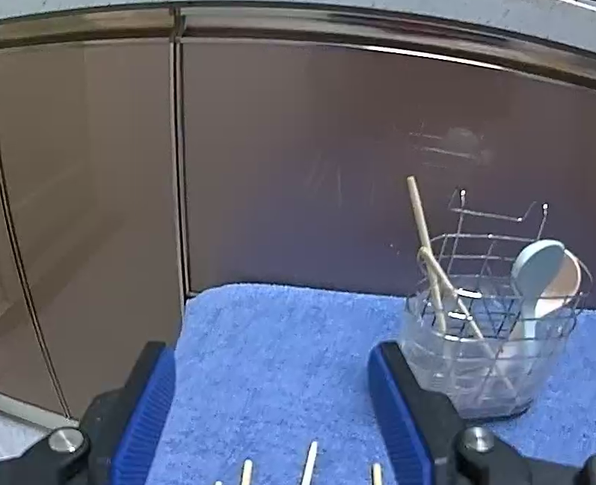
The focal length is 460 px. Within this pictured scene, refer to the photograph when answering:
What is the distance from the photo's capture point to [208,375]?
383 mm

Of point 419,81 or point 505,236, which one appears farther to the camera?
point 505,236

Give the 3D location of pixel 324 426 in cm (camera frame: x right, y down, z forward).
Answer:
(2.2, 14.5, 34.2)

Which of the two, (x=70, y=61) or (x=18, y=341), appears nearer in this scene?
(x=70, y=61)

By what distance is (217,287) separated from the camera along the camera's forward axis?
1.628ft

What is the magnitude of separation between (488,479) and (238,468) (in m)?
0.276

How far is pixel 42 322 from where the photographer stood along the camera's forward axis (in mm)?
608

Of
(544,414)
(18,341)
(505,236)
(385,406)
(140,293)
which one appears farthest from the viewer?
(18,341)

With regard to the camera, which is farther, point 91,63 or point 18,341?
point 18,341

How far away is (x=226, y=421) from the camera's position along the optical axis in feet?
1.117

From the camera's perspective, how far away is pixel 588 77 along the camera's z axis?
36.4cm

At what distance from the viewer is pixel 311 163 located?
0.446 meters

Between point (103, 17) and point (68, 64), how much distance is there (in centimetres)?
6.8

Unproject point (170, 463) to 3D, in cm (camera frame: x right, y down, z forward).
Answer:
(-9.0, 16.2, 29.8)

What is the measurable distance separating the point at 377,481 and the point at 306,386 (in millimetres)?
110

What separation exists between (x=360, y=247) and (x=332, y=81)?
0.577 feet

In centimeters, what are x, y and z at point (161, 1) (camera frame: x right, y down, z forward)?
(-12.7, -22.7, 37.7)

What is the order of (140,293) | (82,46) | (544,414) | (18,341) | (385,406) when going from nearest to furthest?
(385,406), (544,414), (82,46), (140,293), (18,341)

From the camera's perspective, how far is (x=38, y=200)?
1.662ft

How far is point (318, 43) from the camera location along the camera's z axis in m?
0.388

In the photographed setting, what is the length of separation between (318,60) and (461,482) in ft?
1.269

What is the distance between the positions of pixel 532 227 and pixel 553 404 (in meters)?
0.188

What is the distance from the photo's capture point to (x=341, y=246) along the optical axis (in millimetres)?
487
